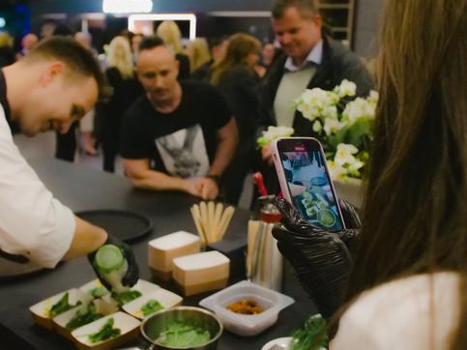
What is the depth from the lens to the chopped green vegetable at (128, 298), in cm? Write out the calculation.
Edges: (115, 299), (141, 293)
Real span across the line of sight ~ 7.2 cm
Span in pixels = sqrt((141 - 115)**2 + (299 - 293)**2) = 27 px
Focal length ~ 510 px
Depth = focal length * real span / span in pixels = 510 * 7.2 / 27 = 136.0 cm
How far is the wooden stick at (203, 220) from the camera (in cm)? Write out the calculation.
Edges: (201, 201), (207, 244)
Real span across the line of sight ~ 14.7 cm
Span in pixels = sqrt((207 - 201)**2 + (244 - 201)**2) = 43 px
Depth = focal length * real span / span in pixels = 510 * 14.7 / 43 = 174.3 cm
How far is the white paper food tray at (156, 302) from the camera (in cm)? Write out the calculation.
Edges: (128, 313), (177, 294)
Real span across the line of sight ~ 13.8 cm
Span in pixels = sqrt((177 - 128)**2 + (313 - 294)**2) = 53 px
Depth = focal length * real span / span in pixels = 510 * 13.8 / 53 = 132.8 cm
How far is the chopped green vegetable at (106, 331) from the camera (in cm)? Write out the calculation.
Edges: (88, 337), (114, 321)
Real span across the line of sight ~ 7.2 cm
Span in pixels = sqrt((114 - 88)**2 + (337 - 321)**2) = 31 px
Depth = focal length * real span / span in pixels = 510 * 7.2 / 31 = 118.5 cm
